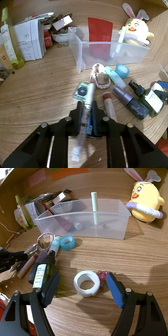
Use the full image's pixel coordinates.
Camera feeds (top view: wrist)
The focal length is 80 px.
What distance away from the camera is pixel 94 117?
0.271ft

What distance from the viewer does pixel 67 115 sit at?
12.5 centimetres

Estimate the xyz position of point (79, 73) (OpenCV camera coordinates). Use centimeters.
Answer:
(-1.1, -2.7, 19.0)

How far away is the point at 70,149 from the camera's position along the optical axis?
8.9cm

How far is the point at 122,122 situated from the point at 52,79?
0.173 meters

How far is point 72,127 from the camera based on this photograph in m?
0.070

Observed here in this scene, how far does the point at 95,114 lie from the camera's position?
0.088 metres

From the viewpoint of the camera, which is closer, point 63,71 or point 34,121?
point 34,121

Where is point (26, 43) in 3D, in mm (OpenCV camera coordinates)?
(-174, -121, 169)

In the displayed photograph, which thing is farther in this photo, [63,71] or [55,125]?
[63,71]

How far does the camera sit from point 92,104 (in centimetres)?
11.0

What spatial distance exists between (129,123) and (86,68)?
0.511ft

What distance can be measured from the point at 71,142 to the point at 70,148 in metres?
0.012

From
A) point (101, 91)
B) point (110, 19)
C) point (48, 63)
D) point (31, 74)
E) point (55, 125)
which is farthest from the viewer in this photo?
point (110, 19)

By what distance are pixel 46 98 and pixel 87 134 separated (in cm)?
10.1

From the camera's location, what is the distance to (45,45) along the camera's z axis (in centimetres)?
24.4

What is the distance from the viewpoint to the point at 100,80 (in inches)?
6.21
